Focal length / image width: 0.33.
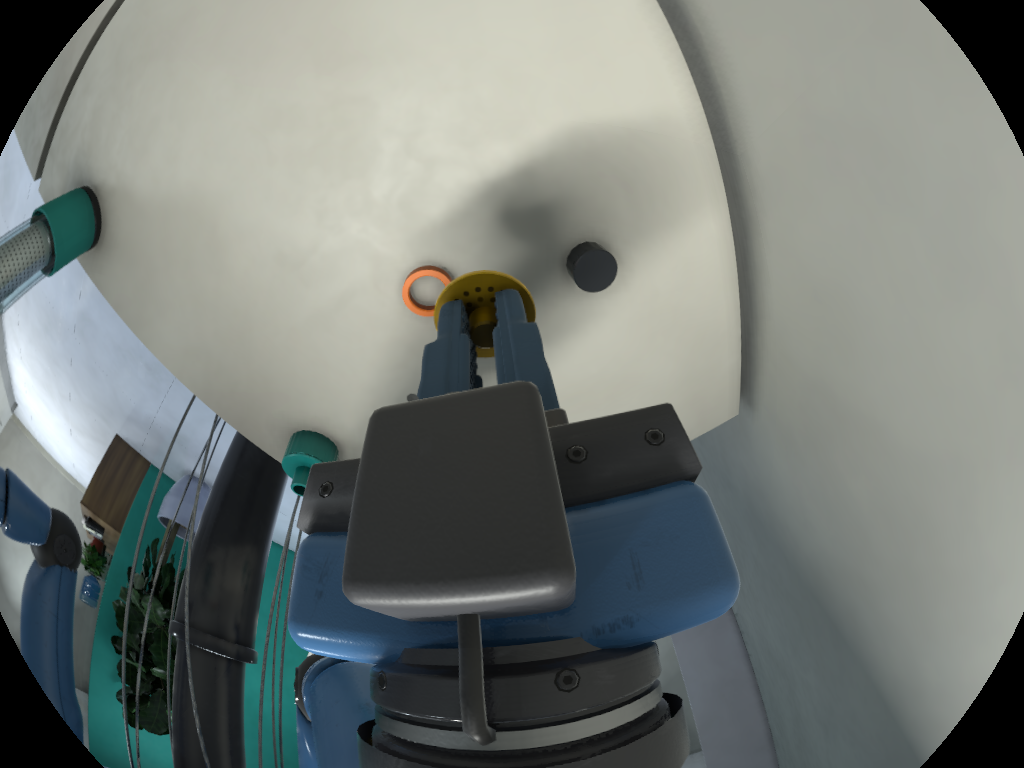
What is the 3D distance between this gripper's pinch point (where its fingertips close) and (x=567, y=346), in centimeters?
18.9

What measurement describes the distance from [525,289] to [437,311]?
0.042 metres

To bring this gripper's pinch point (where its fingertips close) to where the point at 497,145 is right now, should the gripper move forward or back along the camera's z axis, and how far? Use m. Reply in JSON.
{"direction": "forward", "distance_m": 0.047}

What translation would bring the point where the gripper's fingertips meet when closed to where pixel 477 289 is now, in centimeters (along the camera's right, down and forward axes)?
(-0.3, -1.2, -1.0)

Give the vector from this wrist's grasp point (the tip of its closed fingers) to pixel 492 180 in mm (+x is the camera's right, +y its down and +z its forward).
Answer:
(-2, -121, 64)

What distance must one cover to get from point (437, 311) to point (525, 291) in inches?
1.63

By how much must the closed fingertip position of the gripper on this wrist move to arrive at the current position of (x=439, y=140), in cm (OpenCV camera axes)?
(-3.9, -14.4, 3.8)

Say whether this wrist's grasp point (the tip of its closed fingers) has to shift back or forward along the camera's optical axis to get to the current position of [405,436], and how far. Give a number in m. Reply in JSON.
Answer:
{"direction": "back", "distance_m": 0.103}

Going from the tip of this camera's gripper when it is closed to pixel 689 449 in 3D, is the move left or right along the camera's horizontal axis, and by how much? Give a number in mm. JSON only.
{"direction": "right", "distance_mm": 51}

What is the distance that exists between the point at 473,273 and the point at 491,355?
1.84 inches

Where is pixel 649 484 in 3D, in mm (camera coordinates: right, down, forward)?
(27, 20, 62)

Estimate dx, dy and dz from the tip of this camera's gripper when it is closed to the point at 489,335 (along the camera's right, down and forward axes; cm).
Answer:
(0.3, 0.8, -0.8)

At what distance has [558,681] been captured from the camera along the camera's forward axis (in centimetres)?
3.5

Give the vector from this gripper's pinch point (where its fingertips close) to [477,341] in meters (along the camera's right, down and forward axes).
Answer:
(-0.003, 0.011, -0.006)

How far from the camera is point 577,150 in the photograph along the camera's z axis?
20.9 cm

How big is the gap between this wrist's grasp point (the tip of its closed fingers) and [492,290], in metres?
0.015

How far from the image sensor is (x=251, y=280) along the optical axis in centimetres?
23.0

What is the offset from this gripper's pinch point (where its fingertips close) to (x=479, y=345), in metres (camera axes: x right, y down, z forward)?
(-0.002, 0.012, -0.005)

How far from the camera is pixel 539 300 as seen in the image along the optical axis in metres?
0.293

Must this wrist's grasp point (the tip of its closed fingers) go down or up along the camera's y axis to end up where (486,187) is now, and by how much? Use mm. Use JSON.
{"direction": "up", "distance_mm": 117}
